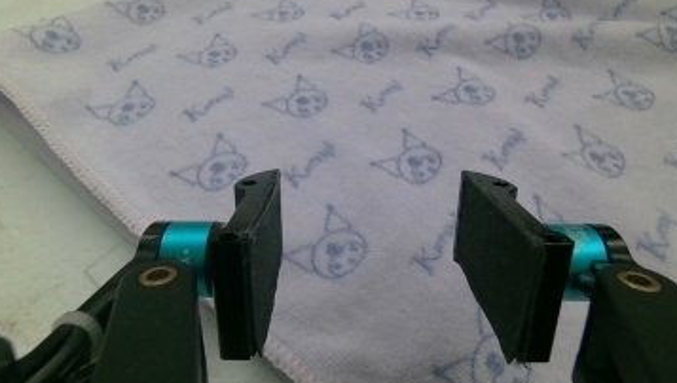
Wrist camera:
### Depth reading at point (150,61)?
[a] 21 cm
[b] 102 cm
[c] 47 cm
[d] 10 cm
[a] 21 cm

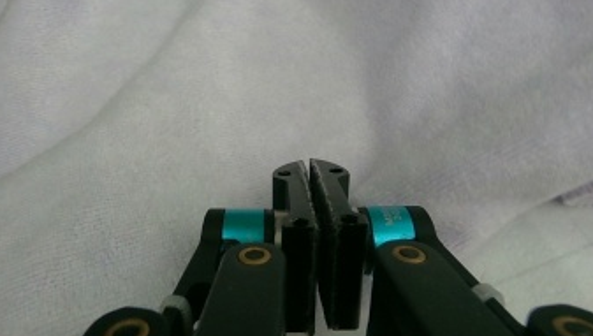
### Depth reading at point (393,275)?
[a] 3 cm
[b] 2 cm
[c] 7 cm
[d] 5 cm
[c] 7 cm

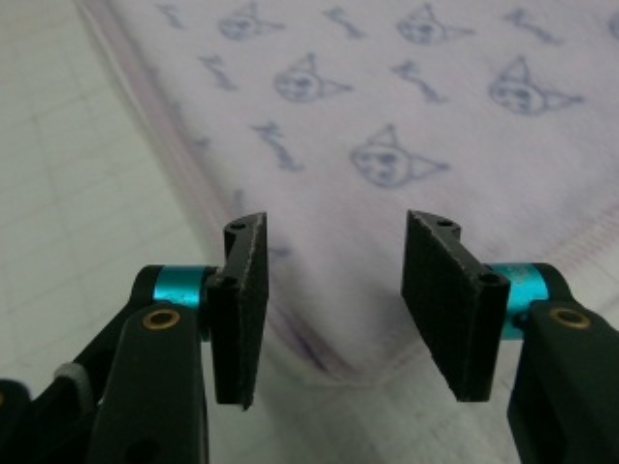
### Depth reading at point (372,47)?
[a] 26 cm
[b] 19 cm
[b] 19 cm

